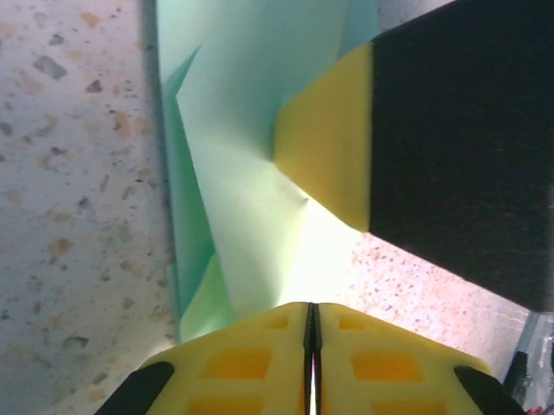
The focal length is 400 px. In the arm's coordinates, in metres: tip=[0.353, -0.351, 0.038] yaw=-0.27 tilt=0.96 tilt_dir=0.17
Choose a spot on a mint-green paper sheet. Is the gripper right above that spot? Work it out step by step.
Mint-green paper sheet: at (259, 9)
Spot straight below the gripper: (243, 293)
Offset right in the image ≈ 0.005 m
Offset up in the image ≈ 0.076 m
Image right, in the arm's axes = (cos(yaw), sin(yaw)) = (cos(-0.27), sin(-0.27)) = (0.964, -0.267)
Image up, in the arm's axes = (-sin(yaw), cos(yaw)) = (0.267, 0.964)
Move = offset right * image right + offset up * image up = 0.005 * (0.964, -0.267) + 0.076 * (0.267, 0.964) = (0.025, 0.072) m
Target = tip + move = (0.353, -0.351) + (0.025, 0.072) = (0.378, -0.279) m
Distance to move = sqrt(0.025^2 + 0.072^2) = 0.076 m
Lined up (within 0.02 m)? 0.076 >= 0.02, so no
